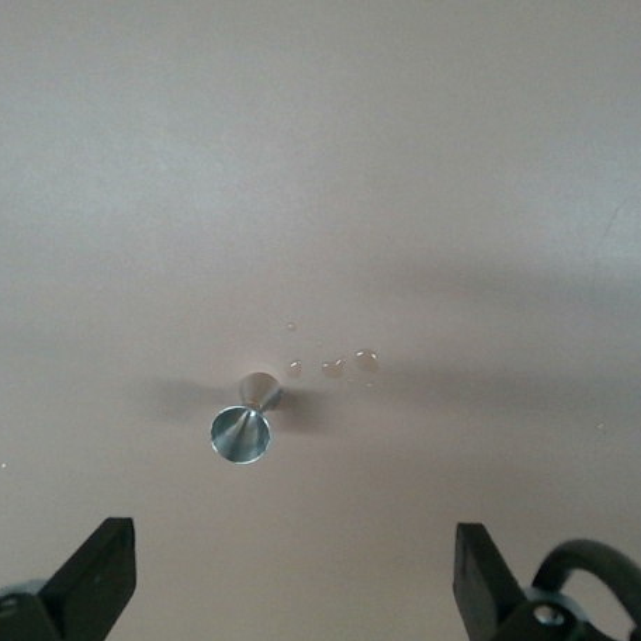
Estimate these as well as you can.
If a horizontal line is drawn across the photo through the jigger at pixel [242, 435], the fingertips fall below it.
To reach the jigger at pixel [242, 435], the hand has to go left.
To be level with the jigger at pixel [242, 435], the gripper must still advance 271 millimetres.
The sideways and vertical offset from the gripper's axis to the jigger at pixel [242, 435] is 60 millimetres left and 35 millimetres down.
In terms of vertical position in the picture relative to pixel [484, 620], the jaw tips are further up.
